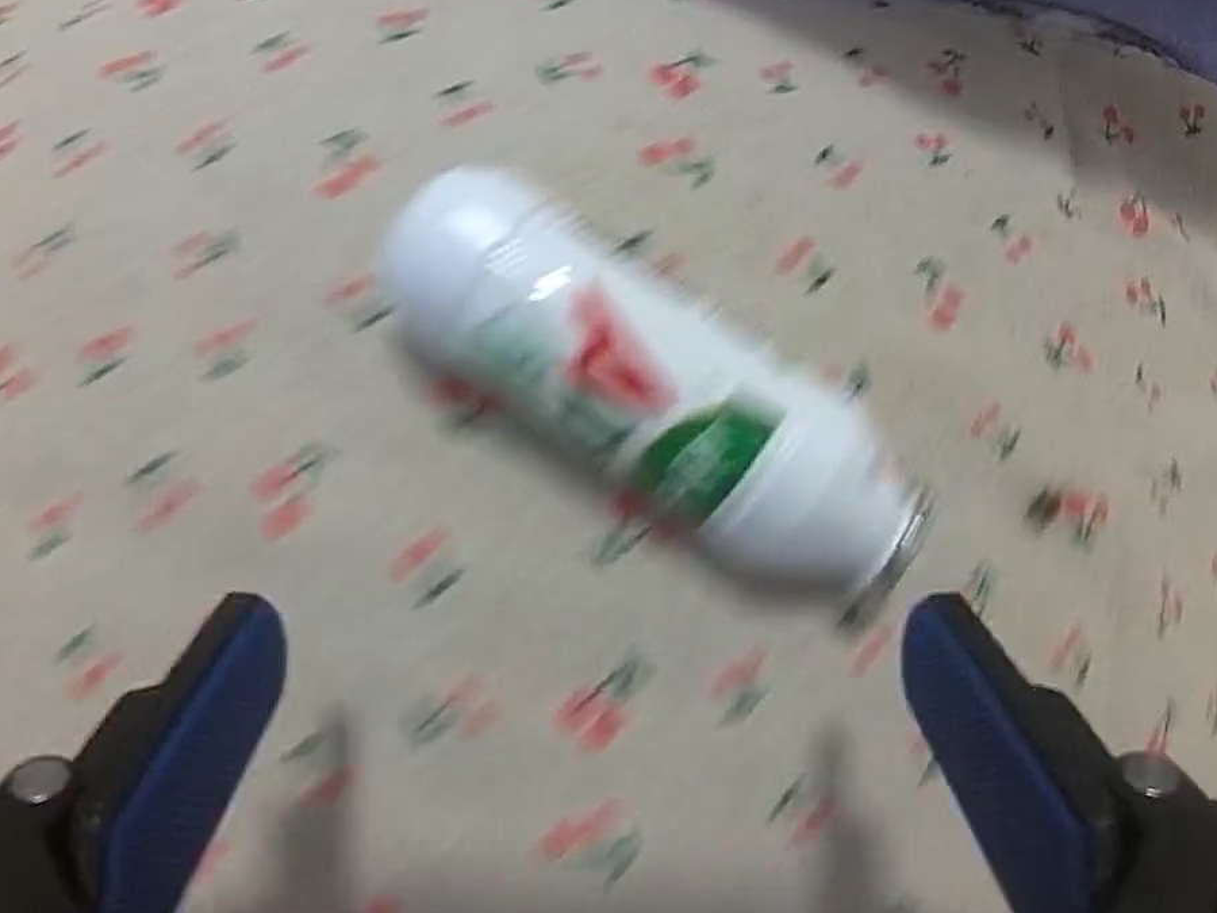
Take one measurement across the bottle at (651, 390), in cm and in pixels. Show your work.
Physical size ≈ 3.6 cm
Edges: (599, 468), (708, 308)
Apparent size = √((708 - 599)² + (468 - 308)²) = 194 px
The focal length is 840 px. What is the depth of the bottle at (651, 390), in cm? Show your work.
Distance = focal length · physical size / apparent size = 840 · 3.6 / 194 = 15.6 cm
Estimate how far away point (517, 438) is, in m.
0.173
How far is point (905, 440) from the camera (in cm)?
18.4
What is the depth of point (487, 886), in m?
0.140
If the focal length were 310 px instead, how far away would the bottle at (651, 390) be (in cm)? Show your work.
Distance = focal length · physical size / apparent size = 310 · 3.6 / 194 = 5.8 cm
